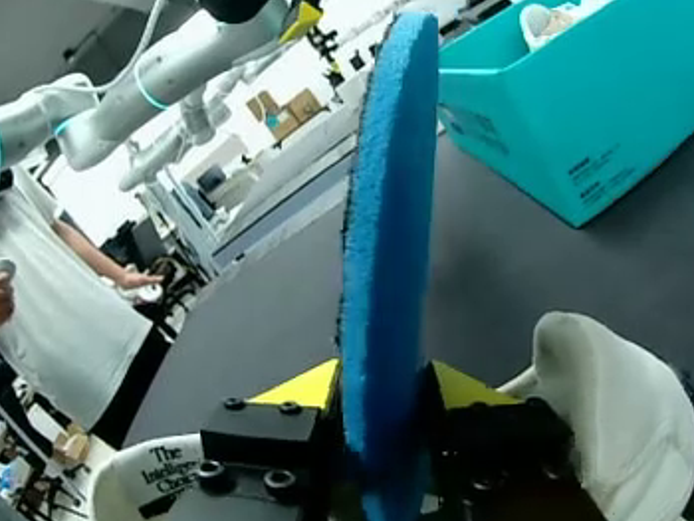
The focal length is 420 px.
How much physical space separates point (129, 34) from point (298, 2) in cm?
519.1

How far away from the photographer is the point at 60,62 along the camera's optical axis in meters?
3.850

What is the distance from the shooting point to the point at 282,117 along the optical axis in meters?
4.338

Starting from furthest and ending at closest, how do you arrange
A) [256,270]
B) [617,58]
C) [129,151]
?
1. [129,151]
2. [256,270]
3. [617,58]

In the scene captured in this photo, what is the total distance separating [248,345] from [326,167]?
0.775m

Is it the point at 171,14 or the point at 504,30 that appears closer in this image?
the point at 504,30

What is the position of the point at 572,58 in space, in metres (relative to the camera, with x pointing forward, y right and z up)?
(0.227, 0.151, 0.134)

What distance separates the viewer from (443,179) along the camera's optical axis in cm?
54.4

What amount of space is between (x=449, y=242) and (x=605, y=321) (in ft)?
0.687

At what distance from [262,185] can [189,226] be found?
0.563m

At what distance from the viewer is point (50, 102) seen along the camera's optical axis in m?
0.548

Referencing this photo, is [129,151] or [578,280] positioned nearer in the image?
[578,280]

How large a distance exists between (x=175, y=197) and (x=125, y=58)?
344.3 cm

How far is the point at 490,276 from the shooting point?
323 mm

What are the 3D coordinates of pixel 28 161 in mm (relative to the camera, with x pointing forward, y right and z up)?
(3875, -3911, 1033)

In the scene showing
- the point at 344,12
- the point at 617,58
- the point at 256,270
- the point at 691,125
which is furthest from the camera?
the point at 344,12

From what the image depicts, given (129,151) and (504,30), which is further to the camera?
(129,151)

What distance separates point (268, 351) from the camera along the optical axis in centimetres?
48.3

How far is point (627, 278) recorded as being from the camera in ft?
0.726

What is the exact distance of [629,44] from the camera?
0.221 metres

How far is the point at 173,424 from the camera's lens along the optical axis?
0.487 m

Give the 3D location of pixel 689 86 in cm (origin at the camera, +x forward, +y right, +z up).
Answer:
(23.3, 27.9, 13.5)
